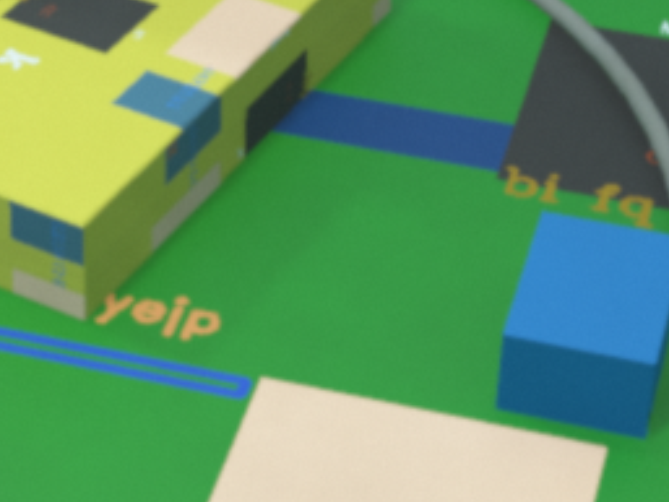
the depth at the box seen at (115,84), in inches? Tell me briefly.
30.4 inches, roughly.
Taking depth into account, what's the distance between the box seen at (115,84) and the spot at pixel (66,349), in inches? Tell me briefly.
Best guess: 3.5 inches.
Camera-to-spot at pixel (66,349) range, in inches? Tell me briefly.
Maybe 28.8 inches.
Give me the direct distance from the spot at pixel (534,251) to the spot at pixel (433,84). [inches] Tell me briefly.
My estimate is 4.8 inches.
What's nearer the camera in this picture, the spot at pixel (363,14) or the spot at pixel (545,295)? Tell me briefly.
the spot at pixel (545,295)
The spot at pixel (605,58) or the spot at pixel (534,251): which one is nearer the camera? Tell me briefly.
The spot at pixel (534,251) is the nearer one.
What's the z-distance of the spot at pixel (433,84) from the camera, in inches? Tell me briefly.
33.1 inches.
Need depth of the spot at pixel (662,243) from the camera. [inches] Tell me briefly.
Its depth is about 29.0 inches.
